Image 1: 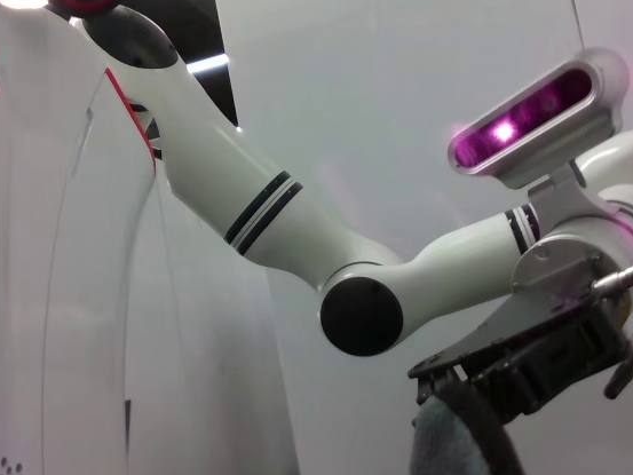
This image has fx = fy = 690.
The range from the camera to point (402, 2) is 30 inches.
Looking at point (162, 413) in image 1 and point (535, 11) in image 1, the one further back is point (162, 413) in image 1.
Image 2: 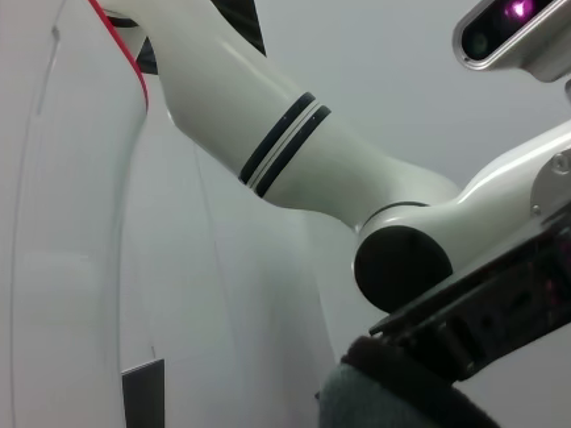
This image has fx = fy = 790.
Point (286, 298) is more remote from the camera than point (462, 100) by 50 inches.
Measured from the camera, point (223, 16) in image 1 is 32 inches away.
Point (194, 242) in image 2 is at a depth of 81 inches.
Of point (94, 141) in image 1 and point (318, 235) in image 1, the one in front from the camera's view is point (94, 141) in image 1.
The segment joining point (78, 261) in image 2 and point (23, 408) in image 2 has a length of 3 inches.
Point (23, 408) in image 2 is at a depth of 11 inches.
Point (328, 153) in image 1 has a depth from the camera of 31 inches.
